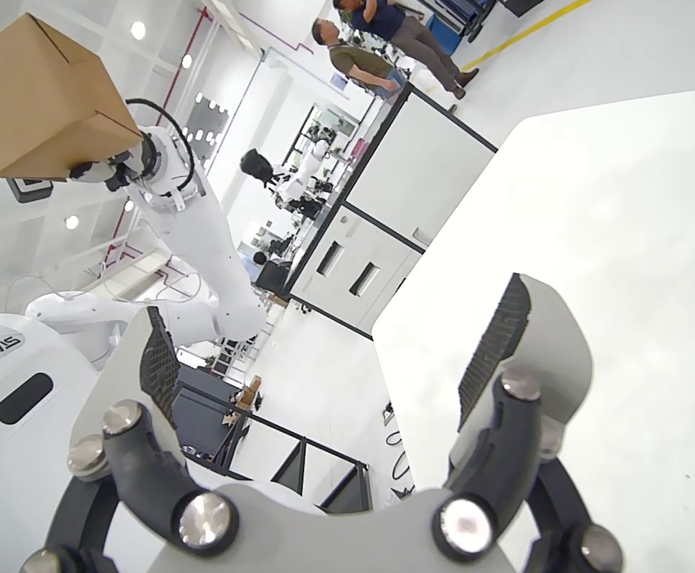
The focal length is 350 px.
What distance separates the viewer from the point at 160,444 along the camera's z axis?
7.8 cm

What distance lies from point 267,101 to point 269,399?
174.25 inches

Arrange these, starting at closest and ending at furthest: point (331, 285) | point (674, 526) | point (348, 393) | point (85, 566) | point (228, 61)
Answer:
point (85, 566) < point (674, 526) < point (331, 285) < point (348, 393) < point (228, 61)

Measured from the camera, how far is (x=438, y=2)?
3765mm

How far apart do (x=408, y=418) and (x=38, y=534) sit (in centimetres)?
46.1

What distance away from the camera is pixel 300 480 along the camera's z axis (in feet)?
4.630

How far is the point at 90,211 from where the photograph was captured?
4816mm

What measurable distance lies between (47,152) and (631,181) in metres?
0.585

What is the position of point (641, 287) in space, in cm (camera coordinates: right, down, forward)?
(28.9, 0.1, 33.0)

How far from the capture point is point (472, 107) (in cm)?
292.6

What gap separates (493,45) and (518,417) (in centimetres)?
412.8

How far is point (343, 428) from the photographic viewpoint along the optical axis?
7.186ft

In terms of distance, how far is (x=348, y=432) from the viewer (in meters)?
2.104

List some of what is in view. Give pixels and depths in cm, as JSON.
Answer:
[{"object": "carton", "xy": [36, 98], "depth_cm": 21.8}]

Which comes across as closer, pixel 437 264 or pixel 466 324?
pixel 466 324

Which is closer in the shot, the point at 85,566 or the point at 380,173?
the point at 85,566

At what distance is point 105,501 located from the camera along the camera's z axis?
0.245ft

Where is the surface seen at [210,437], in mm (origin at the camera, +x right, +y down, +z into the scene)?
(-1373, 1495, 3394)
